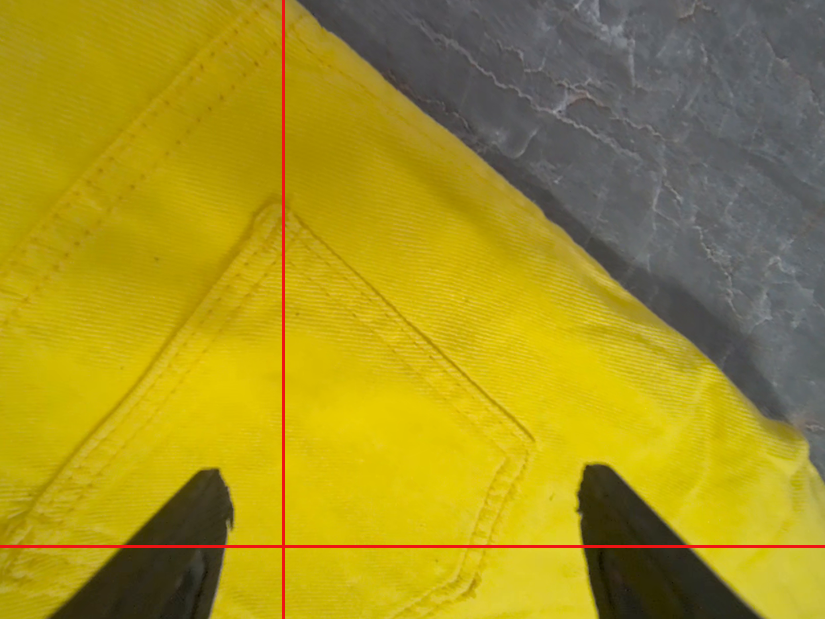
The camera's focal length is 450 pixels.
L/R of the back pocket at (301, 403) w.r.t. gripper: Left
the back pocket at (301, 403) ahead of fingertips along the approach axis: 4.2 cm
